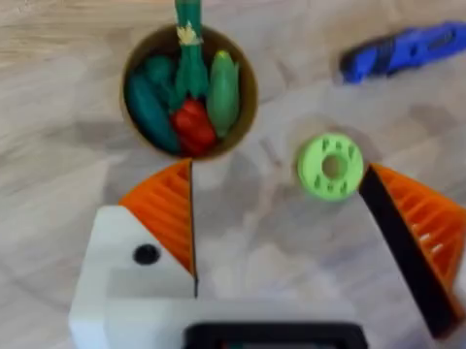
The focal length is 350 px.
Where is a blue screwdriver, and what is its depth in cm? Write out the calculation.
Pixel: (411, 48)
Edges: (402, 31), (415, 68)
Apparent span = sqrt((415 - 402)^2 + (68 - 31)^2) = 39 px
Physical span ≈ 5.8 cm
Depth = focal length * physical span / apparent span = 350 * 5.8 / 39 = 52.1 cm
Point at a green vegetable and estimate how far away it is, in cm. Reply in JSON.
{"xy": [188, 92], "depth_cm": 39.3}
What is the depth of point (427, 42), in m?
0.497
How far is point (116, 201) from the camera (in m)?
0.429
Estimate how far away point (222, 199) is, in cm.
45.6
